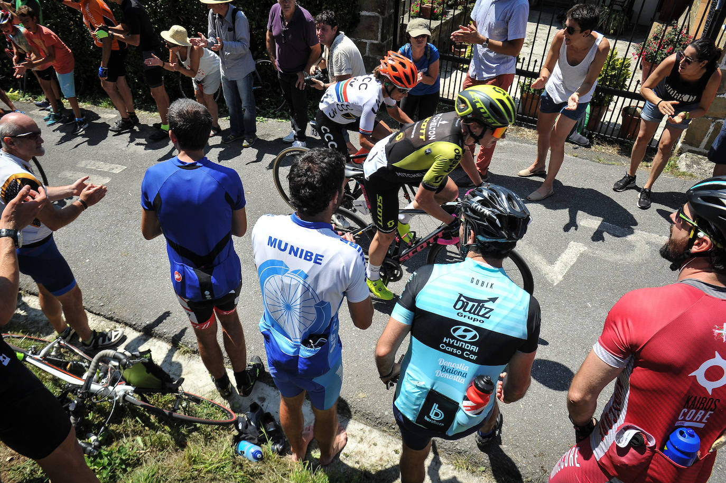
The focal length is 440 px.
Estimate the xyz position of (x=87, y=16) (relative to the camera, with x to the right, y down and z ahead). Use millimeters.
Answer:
(-4310, -3517, 6930)

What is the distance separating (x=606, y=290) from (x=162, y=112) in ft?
22.9

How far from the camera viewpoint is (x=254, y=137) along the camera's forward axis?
283 inches

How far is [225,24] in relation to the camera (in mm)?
6398

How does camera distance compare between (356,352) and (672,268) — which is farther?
(356,352)

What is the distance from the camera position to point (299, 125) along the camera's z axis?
271 inches

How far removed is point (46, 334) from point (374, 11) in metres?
6.59

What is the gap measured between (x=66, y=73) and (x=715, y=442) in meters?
9.54

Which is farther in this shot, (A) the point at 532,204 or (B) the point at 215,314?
(A) the point at 532,204

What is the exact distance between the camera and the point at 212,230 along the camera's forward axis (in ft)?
9.28

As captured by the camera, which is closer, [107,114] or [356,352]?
[356,352]

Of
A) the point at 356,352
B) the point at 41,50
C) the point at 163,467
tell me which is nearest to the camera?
the point at 163,467

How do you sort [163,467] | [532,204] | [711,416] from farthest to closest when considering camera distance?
1. [532,204]
2. [163,467]
3. [711,416]

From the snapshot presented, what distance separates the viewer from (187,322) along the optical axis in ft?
13.6

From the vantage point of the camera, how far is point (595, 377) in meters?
1.85

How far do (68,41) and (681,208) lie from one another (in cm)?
1084

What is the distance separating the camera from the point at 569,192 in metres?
5.83

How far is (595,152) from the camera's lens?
21.9 ft

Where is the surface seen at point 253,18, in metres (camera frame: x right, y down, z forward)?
(-1.92, -3.91, 7.75)

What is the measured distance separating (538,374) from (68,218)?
148 inches

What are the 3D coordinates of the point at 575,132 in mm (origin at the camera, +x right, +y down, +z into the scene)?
(3246, -1661, 6777)

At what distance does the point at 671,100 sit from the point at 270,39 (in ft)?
17.6

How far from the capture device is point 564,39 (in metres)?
5.23
